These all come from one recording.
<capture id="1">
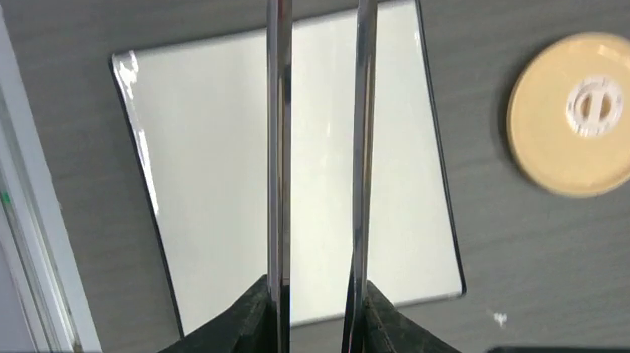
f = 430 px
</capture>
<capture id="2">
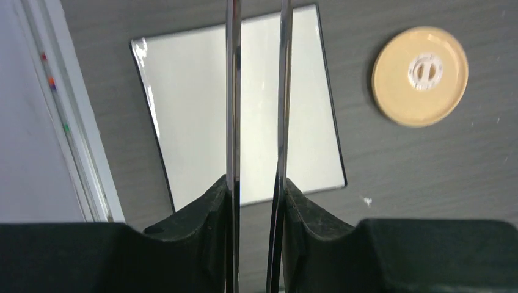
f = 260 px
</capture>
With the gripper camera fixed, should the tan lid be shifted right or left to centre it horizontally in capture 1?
left
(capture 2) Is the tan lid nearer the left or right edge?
right
